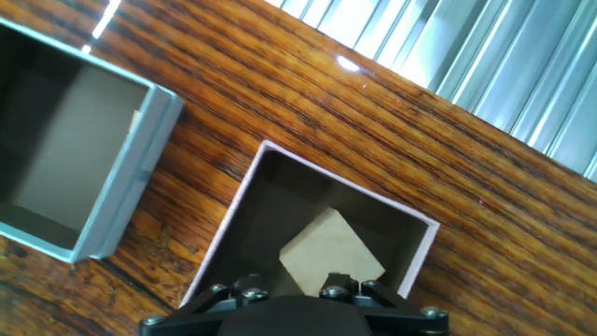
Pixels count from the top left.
### What depth does the camera see the spot at pixel [440, 82] at?
39.3 cm

### From the camera, how far is the spot at pixel [491, 153]?
38.9 cm

### how far away is the spot at pixel [420, 147] from the spot at pixel [552, 43]
15.8 cm

### Next, the distance between the spot at pixel [578, 23] and the spot at pixel [498, 96].
10.4 cm

### The spot at pixel [578, 23] — depth?
39.6 cm

